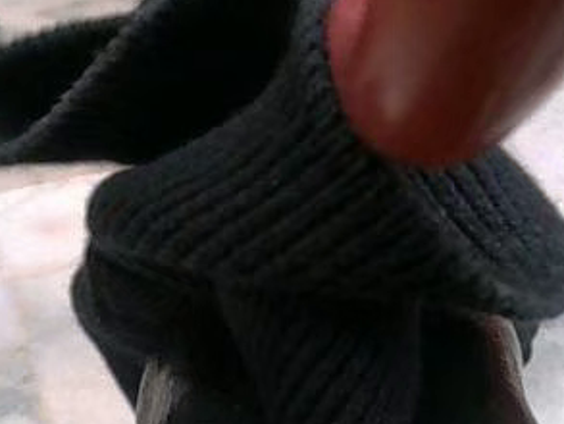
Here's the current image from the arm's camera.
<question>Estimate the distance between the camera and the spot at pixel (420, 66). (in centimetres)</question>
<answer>Depth: 7.1 cm.</answer>
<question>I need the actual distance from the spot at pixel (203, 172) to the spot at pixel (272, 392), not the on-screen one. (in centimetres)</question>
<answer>Close to 1.8 cm.</answer>
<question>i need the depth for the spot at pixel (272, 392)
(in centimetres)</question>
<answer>5.9 cm, roughly.</answer>
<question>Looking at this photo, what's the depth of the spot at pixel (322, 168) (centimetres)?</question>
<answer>Roughly 6.3 cm from the viewpoint.</answer>
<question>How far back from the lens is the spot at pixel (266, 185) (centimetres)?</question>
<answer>It's 6.1 cm away.</answer>
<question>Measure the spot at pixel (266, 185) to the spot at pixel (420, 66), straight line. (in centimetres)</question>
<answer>I'd say 2.0 cm.</answer>
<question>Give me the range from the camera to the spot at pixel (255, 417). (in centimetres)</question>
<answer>The depth is 6.0 cm.</answer>
